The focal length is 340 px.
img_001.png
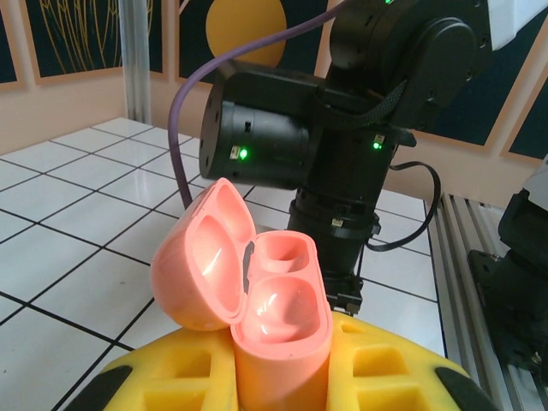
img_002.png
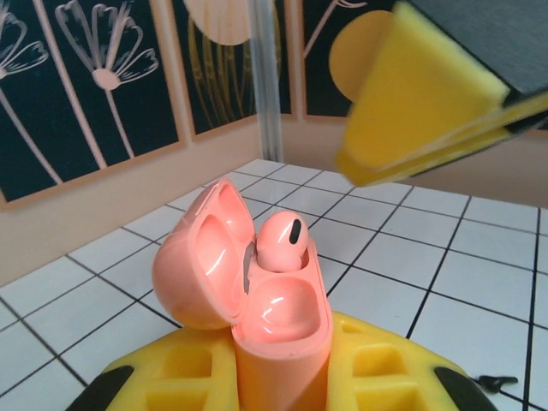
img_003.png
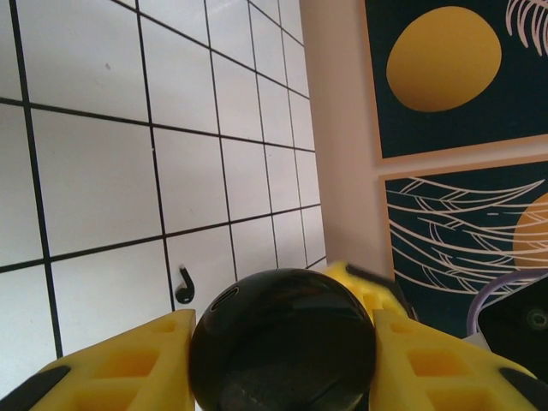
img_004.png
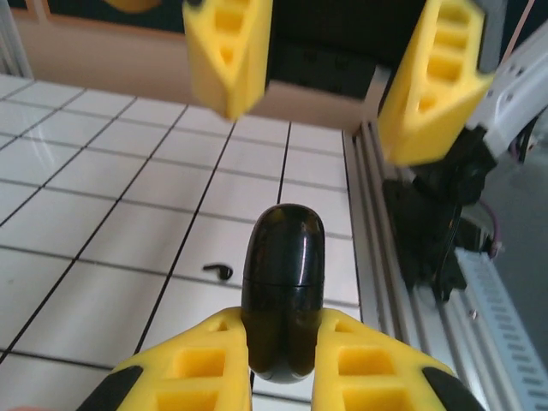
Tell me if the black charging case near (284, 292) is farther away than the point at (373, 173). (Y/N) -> N
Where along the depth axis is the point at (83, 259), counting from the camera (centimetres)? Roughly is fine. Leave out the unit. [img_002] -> 52
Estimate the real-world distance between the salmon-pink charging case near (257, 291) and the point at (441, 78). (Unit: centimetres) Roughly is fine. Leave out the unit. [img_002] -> 7
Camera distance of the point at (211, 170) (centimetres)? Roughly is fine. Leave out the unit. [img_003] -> 37
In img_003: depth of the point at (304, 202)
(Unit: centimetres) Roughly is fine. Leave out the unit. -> 58
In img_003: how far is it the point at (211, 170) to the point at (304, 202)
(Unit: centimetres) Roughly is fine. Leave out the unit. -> 24
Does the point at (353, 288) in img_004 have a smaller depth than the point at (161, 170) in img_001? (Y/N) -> Y
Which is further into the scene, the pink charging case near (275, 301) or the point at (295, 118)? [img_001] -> point at (295, 118)
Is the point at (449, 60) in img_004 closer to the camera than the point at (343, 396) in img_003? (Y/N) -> N
